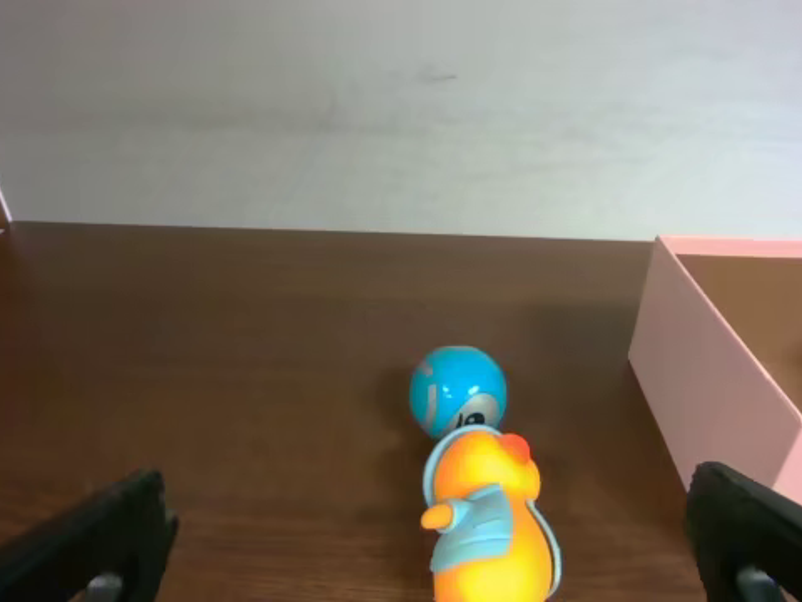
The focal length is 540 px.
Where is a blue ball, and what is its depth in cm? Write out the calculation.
Location: (458, 388)
Opposite edges: (410, 400), (505, 379)
Apparent span = √((505 - 410)² + (400 - 379)²) = 97 px
Actual span ≈ 5.8 cm
Distance from the camera = focal length × actual span / apparent span = 540 × 5.8 / 97 = 32.3 cm
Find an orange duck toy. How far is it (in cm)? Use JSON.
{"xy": [487, 519], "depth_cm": 23.4}
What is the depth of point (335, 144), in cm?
59.4
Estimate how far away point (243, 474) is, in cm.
32.0
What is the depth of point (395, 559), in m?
0.274
